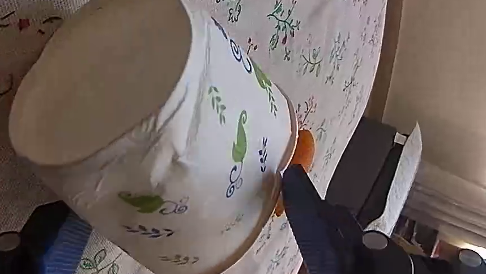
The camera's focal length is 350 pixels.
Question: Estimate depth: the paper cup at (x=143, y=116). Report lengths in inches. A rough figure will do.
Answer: Approximately 3in.

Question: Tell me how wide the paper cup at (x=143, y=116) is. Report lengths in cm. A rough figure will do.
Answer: Approximately 6cm.

